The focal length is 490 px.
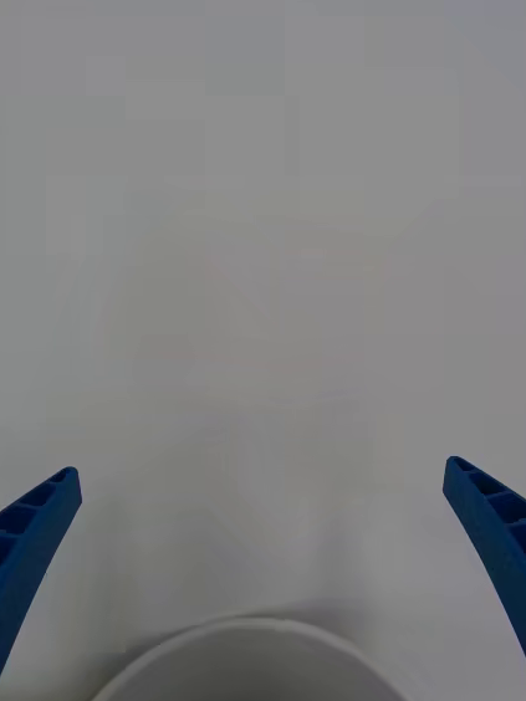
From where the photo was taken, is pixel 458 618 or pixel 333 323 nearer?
pixel 333 323

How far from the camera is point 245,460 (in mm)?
264

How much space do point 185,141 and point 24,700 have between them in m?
0.336

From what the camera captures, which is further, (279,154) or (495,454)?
(495,454)

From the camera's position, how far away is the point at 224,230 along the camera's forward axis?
254 mm

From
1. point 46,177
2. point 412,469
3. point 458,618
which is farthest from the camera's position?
point 458,618

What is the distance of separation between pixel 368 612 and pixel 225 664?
0.326ft

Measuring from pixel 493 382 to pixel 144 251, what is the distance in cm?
21.5

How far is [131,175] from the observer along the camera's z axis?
0.809 feet

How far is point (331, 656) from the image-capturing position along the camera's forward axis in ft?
0.935

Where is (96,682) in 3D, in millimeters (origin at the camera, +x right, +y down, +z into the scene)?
(-100, 199, 294)

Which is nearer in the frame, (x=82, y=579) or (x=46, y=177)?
(x=46, y=177)

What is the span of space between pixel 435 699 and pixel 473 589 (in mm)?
119

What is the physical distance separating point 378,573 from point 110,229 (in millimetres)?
262

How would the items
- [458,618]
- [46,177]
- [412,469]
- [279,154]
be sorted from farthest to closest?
[458,618] > [412,469] > [279,154] > [46,177]

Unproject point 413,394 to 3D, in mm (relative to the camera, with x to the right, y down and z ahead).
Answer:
(86, 25, 282)

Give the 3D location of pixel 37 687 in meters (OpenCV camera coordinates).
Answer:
(-0.134, 0.200, 0.291)

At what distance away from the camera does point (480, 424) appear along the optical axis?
0.969ft

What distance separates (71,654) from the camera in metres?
0.288

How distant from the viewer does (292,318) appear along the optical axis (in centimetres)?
26.2

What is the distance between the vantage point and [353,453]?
279mm

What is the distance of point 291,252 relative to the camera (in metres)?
0.261

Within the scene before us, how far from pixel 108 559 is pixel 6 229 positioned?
178mm
